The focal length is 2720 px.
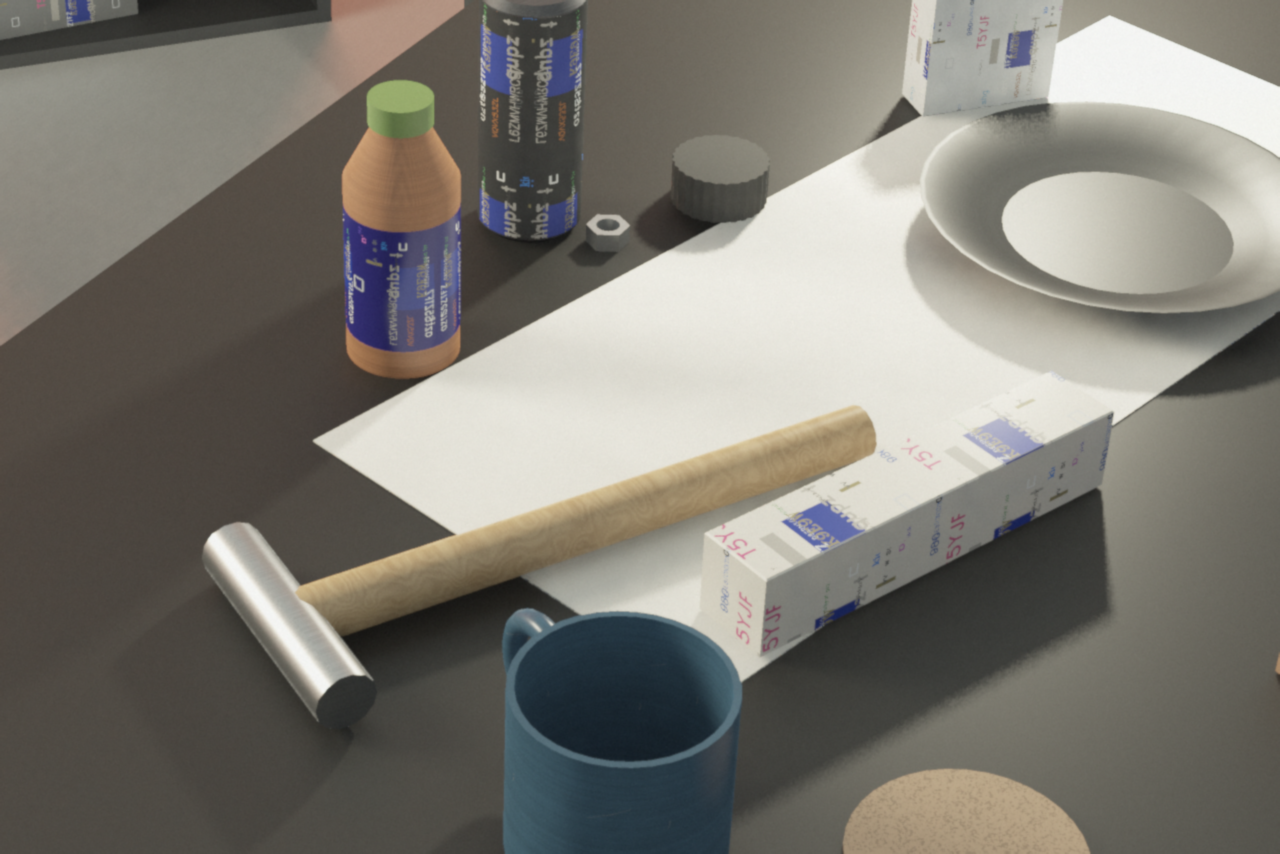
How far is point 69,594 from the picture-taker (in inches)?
44.95

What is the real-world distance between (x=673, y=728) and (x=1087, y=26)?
0.702 metres

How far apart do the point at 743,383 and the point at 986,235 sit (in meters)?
0.180

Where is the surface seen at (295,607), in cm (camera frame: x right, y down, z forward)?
(-13.9, 7.3, 109.9)

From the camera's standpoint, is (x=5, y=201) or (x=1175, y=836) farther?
(x=5, y=201)

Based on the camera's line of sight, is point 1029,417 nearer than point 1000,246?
Yes

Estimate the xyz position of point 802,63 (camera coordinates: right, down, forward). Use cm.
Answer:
(9.3, -20.7, 155.0)

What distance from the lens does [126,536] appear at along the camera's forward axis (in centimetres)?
117.5

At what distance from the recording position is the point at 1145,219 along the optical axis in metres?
1.416

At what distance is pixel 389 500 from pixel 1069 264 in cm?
38.9

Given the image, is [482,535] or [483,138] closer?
[482,535]

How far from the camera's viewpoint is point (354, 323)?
127.5 centimetres

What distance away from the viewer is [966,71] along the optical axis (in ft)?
4.907

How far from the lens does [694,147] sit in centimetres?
141.9

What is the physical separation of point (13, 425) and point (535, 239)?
0.941 feet

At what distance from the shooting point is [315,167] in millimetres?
1434

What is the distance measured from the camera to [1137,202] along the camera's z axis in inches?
56.31
